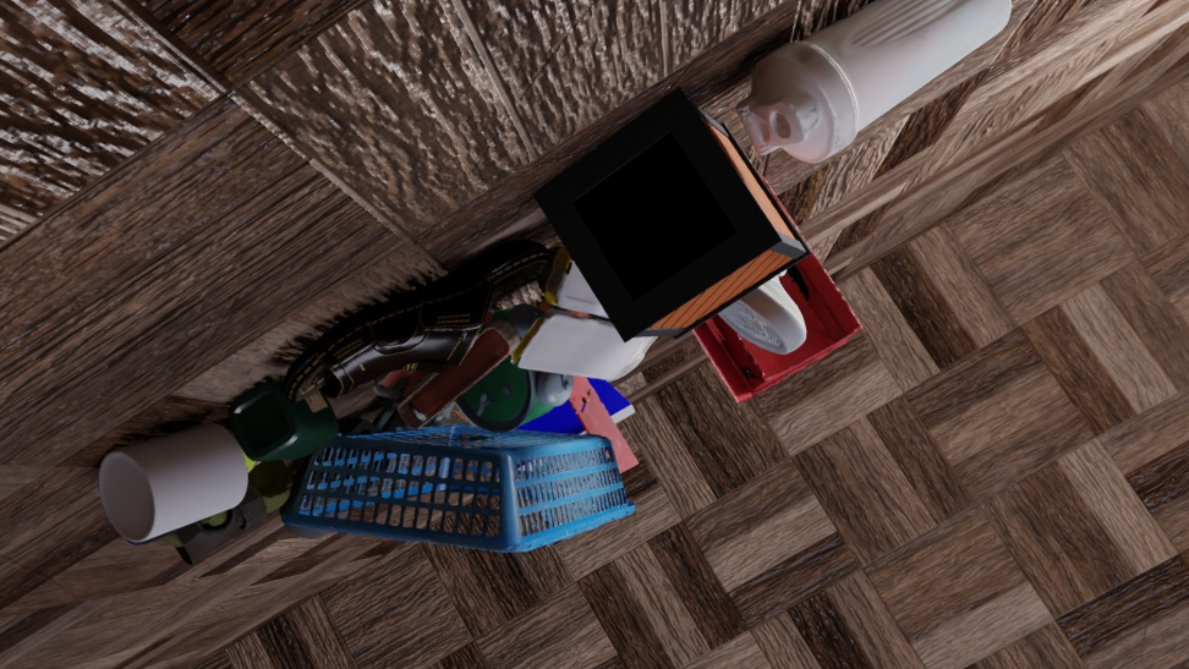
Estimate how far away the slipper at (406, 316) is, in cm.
96.6
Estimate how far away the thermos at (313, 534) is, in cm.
136.4
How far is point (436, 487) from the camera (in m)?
1.129
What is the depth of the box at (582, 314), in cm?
106.3
